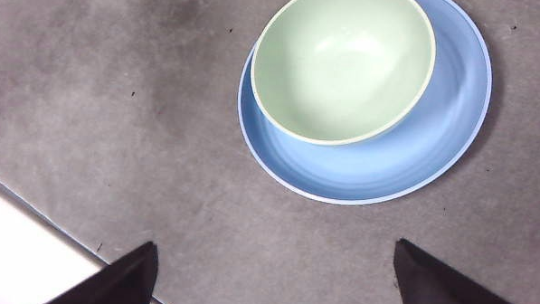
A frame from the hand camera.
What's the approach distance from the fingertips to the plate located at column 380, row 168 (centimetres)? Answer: 19.2 cm or so.
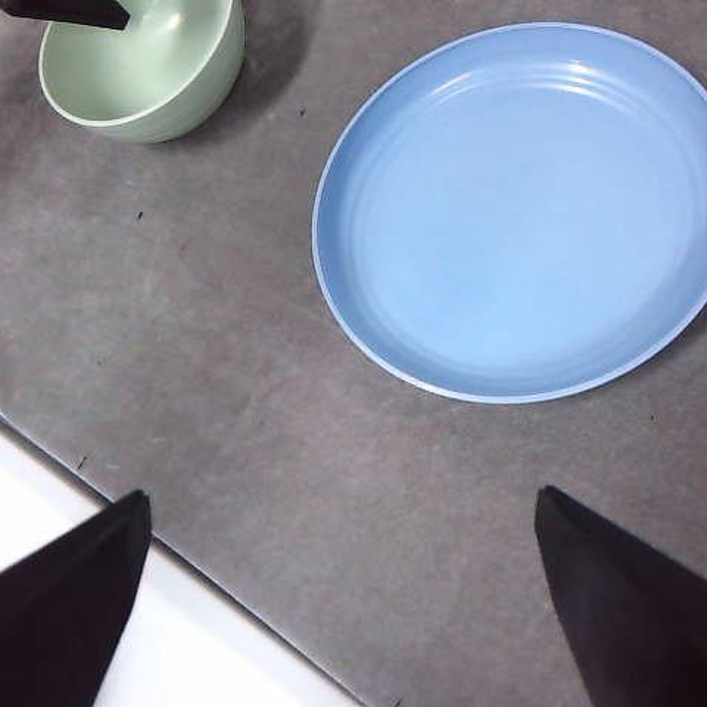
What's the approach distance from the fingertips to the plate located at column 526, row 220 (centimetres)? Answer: 23.3 cm or so.
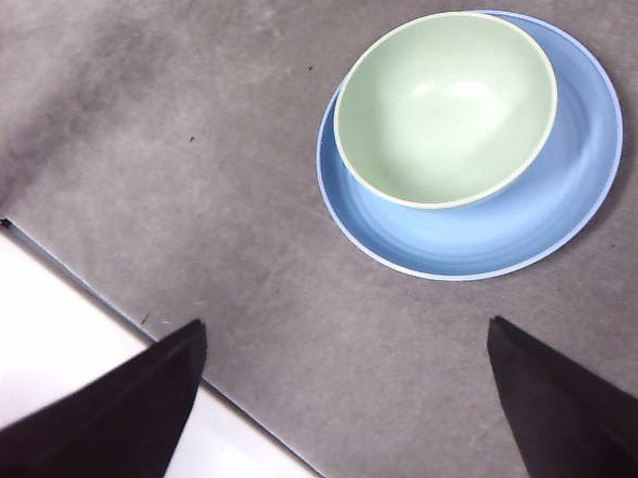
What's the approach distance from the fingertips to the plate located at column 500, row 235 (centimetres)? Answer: 18.8 cm or so.
